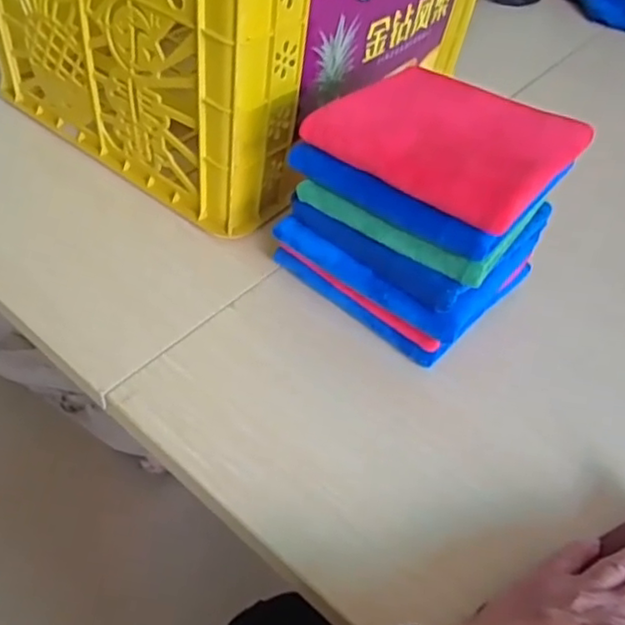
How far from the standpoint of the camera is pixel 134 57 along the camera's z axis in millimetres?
563

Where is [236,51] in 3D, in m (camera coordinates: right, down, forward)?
(-0.058, -0.199, 0.487)

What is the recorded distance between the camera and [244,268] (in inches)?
23.62

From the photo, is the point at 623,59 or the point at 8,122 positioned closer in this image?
the point at 8,122

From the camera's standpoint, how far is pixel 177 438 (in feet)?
1.586

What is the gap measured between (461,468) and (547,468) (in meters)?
0.068

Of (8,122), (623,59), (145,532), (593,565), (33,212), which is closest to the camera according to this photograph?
(593,565)

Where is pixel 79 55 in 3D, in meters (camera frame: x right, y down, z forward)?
(-0.227, -0.251, 0.617)

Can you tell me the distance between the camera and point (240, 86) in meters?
0.524

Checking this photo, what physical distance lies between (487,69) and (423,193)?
632mm

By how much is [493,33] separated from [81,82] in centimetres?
70.5

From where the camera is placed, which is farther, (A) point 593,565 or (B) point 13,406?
(B) point 13,406

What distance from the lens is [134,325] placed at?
21.45 inches

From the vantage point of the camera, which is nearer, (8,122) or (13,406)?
(8,122)

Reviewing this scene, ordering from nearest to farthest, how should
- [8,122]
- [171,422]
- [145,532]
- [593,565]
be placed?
[593,565] → [171,422] → [8,122] → [145,532]

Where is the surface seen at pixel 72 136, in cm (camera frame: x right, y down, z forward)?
(-26.8, -19.6, 70.8)

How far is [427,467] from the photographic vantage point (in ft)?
1.576

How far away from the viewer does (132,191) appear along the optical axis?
0.666 m

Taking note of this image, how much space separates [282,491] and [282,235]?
0.209 metres

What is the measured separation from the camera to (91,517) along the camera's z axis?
133.8 centimetres

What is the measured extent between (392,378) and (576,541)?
16.9 cm

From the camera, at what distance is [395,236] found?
0.493 meters

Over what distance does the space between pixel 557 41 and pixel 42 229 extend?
88.7 centimetres
